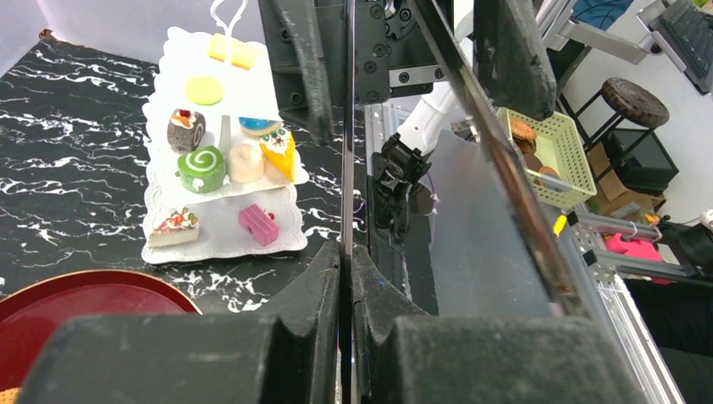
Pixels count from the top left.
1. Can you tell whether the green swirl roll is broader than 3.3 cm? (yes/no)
Yes
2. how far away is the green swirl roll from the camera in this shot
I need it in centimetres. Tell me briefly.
Roughly 46.5 cm from the viewpoint.
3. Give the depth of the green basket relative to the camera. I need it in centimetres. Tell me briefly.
Around 96.3 cm.
